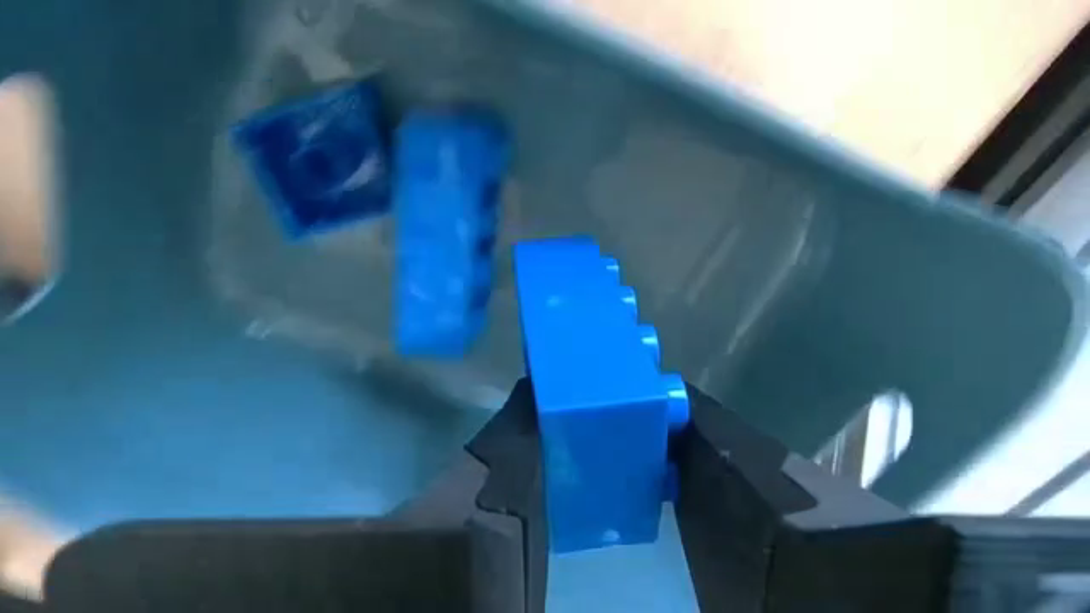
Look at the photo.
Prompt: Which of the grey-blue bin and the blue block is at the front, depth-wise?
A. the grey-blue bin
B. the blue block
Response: B. the blue block

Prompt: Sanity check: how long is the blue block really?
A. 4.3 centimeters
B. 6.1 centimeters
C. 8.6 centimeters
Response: B. 6.1 centimeters

